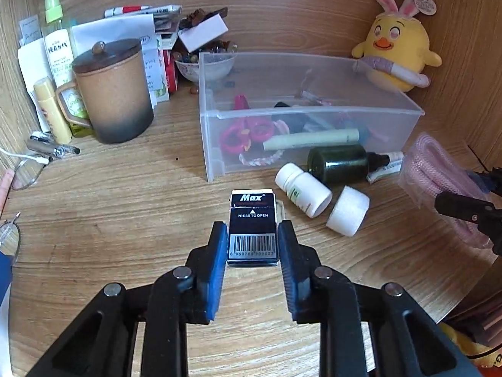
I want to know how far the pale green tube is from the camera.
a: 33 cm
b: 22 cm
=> b
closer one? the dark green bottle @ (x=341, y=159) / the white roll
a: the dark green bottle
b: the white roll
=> b
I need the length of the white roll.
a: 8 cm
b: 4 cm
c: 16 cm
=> b
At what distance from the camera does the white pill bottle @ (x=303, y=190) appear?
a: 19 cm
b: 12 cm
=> a
